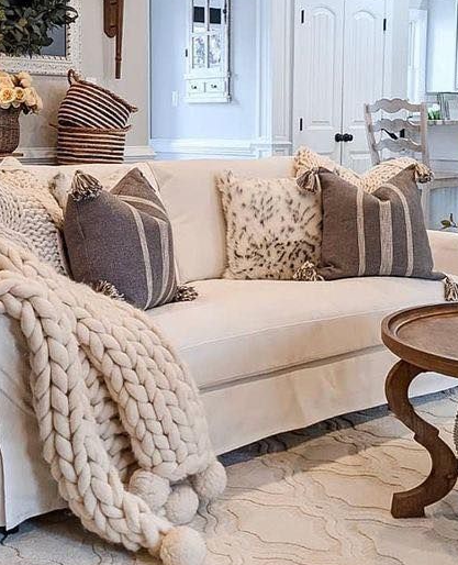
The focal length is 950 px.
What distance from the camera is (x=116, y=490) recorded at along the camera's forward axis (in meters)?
2.33

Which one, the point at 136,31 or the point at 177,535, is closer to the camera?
the point at 177,535

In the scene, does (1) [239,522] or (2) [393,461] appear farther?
(2) [393,461]

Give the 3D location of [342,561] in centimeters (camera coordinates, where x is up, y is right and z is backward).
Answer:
(-68, 27, -232)

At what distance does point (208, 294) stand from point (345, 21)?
4688 millimetres

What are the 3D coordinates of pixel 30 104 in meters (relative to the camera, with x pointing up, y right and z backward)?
(0.78, -0.87, -4.18)

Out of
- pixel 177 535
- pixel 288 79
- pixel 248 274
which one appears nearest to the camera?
pixel 177 535

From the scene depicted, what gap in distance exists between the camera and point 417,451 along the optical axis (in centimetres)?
311

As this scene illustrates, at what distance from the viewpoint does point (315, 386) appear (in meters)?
3.14

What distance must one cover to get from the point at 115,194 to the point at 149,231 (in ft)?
0.88

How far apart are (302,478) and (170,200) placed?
1205 mm

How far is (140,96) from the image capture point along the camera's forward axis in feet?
16.9

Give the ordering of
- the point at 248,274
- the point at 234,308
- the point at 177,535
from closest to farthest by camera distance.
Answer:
1. the point at 177,535
2. the point at 234,308
3. the point at 248,274

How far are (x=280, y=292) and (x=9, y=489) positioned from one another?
3.95 feet

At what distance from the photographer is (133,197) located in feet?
10.1

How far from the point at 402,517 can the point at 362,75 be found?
5.49 m

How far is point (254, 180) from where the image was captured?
366 cm

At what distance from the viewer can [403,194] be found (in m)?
3.62

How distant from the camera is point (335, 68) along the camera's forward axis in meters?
7.29

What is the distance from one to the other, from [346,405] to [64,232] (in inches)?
44.5

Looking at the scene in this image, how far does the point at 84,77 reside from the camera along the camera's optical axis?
4.85m

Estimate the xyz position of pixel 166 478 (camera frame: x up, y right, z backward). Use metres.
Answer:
(-0.50, -0.16, -2.43)

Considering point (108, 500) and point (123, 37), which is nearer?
point (108, 500)
